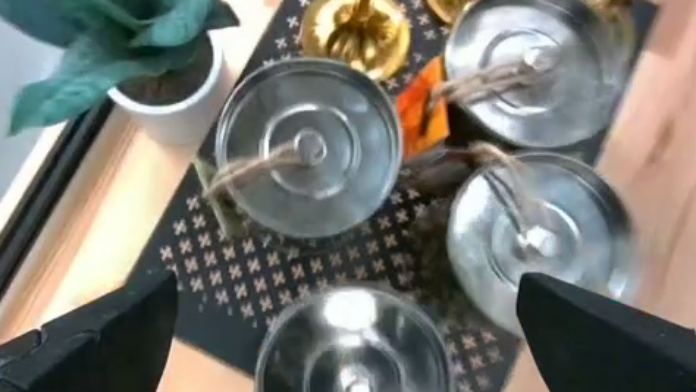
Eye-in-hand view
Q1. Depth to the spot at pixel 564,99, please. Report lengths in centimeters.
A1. 22.0 centimeters

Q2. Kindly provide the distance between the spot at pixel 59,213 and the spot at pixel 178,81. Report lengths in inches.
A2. 6.2 inches

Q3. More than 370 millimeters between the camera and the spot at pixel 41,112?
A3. No

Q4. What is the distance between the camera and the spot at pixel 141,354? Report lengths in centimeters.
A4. 8.4 centimeters

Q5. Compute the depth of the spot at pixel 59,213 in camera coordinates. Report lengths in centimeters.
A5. 38.6 centimeters

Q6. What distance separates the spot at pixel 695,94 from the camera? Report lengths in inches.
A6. 19.0 inches

